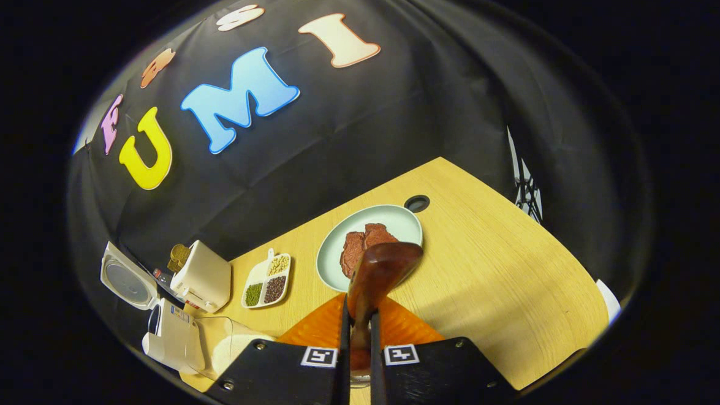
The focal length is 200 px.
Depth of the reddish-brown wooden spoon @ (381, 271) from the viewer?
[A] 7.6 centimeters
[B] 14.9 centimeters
A
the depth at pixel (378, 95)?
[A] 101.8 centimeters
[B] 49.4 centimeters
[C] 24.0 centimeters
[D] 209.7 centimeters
B
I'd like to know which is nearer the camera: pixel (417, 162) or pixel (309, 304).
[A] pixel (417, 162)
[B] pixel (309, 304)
B
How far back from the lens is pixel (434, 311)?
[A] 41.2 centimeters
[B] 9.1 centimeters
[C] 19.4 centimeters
C
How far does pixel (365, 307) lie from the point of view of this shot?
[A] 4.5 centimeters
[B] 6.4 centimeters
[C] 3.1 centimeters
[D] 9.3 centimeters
D
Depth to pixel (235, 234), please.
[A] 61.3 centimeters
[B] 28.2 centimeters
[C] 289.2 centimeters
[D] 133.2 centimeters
A
